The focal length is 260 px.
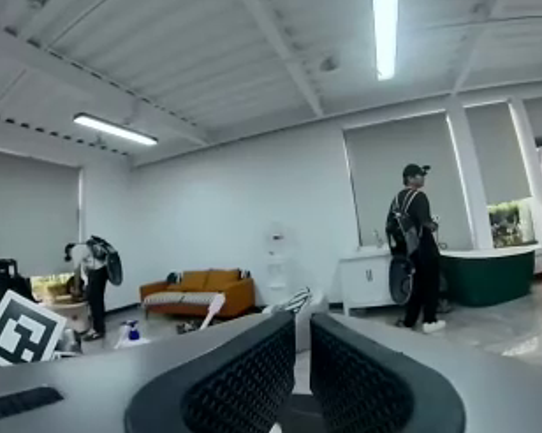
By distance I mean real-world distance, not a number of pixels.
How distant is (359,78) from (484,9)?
1589 mm

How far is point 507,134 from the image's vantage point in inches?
106.32

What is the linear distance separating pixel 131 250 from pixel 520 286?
5844mm

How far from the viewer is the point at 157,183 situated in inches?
183.07

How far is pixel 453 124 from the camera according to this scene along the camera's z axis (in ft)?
9.70

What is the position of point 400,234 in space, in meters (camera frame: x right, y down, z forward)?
(1.215, 0.198, 2.344)

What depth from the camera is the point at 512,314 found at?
1.93 meters

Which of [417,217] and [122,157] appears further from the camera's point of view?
[122,157]

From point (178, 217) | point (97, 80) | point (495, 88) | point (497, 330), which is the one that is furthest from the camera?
point (178, 217)

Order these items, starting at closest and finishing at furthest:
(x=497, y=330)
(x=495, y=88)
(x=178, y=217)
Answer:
(x=497, y=330), (x=495, y=88), (x=178, y=217)

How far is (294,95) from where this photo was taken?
3159 millimetres

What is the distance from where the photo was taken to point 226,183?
414.4 centimetres

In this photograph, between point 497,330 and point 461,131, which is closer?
point 497,330

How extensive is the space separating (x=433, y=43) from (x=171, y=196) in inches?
174.37

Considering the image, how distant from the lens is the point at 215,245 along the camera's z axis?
164.83 inches

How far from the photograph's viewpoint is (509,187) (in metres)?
2.72

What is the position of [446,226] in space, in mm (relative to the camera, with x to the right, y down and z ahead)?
(2286, 180, 3065)

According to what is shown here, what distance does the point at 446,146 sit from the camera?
306.0 cm

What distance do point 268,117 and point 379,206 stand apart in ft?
6.64

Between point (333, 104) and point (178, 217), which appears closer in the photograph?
point (333, 104)

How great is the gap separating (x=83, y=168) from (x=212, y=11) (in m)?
3.64

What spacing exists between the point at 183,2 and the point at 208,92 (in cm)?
135.0

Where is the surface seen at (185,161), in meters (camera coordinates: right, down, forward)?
(-1.477, -0.924, 4.443)
